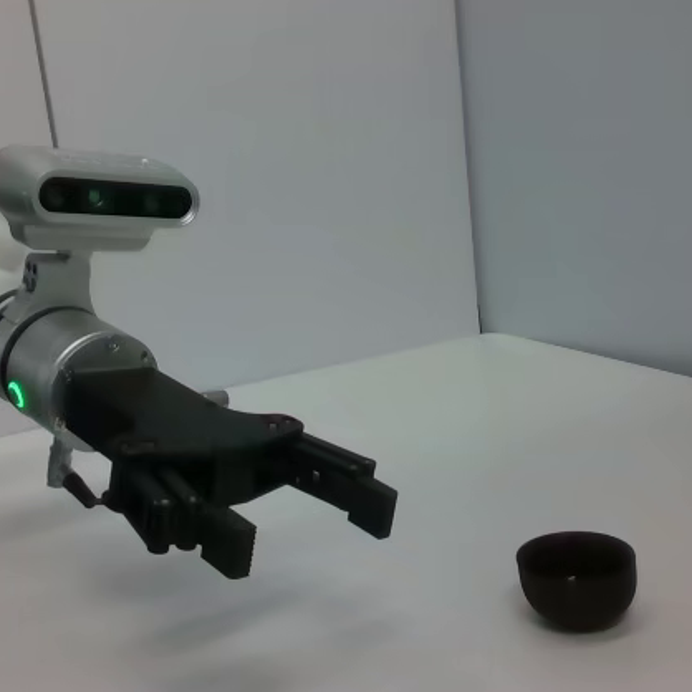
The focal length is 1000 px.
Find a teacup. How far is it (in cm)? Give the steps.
Location: (578, 578)
Edges: (520, 582), (636, 582)
Apparent size = 636 - 520 = 116 px
Real size: about 4.9 cm
Distance from the camera = focal length * real size / apparent size = 1000 * 4.9 / 116 = 42.2 cm
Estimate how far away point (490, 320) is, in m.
1.054
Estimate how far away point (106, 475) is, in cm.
72.9
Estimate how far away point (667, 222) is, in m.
0.818
